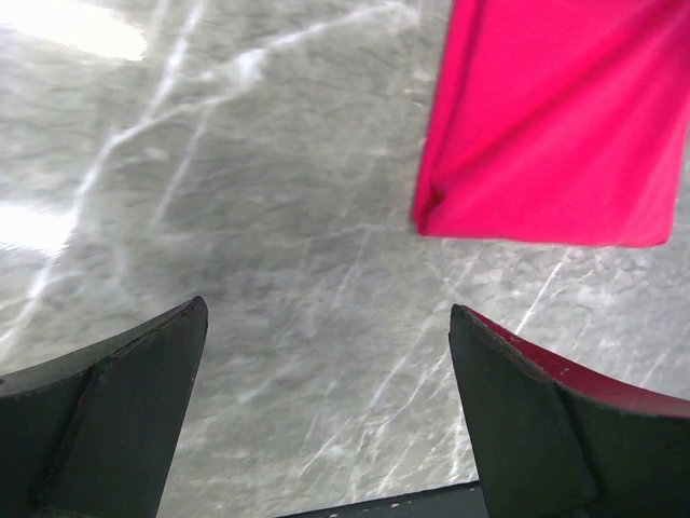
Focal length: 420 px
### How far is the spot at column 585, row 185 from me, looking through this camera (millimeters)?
267 mm

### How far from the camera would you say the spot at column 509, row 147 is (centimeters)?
24.0 cm

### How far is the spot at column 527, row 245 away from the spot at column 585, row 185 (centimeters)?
5.3 cm

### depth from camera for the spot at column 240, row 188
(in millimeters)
200 mm

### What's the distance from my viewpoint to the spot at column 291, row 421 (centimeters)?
25.5 cm

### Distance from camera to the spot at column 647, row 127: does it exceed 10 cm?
yes

